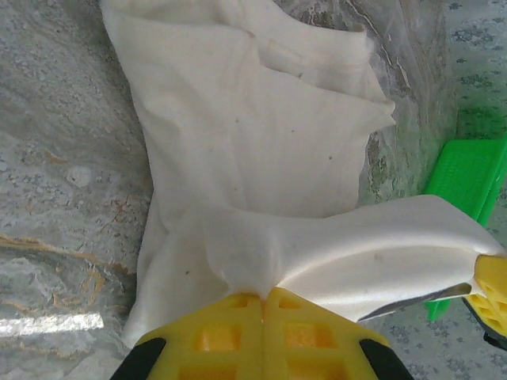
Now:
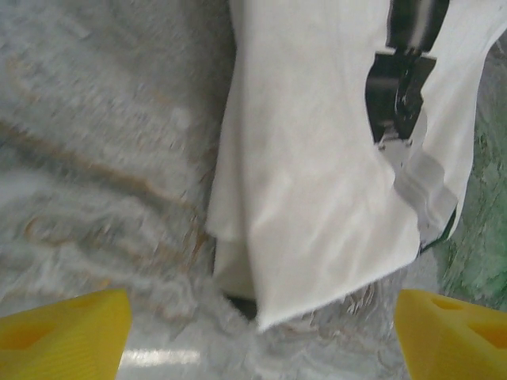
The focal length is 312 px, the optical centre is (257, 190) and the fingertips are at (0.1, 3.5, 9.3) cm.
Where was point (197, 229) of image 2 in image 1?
[96, 275]
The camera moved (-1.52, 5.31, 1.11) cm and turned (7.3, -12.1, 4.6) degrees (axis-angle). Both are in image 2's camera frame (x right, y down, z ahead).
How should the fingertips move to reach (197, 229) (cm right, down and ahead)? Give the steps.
Same point in image 1: (96, 275)
Lens distortion: small
With the camera's turn undone = (96, 275) rotated by (-7.3, 12.1, -4.6) degrees = (176, 321)
Parallax in y = 321 - 229 = 92 px
Pixels from centre = 321 - 190 = 131 px
Depth = (focal length * move down - pixels from centre * move ahead) / parallax = (312 * 5.31 - 131 * 1.11) / 92 = (1656.72 - 145.41) / 92 = 1511.31 / 92 = 16.4 cm
Right of the camera = (x - centre x) * depth / focal length = (197 - 257) * 16.4 / 312 = -3.2 cm
Down from the camera = (y - centre y) * depth / focal length = (229 - 190) * 16.4 / 312 = 2.0 cm
From the fingertips = (right, down, depth) - fingertips = (-3.2, 2.0, 16.4) - (0.1, 3.5, 9.3) = (-3.3, -1.5, 7.1) cm
Between the fingers? no
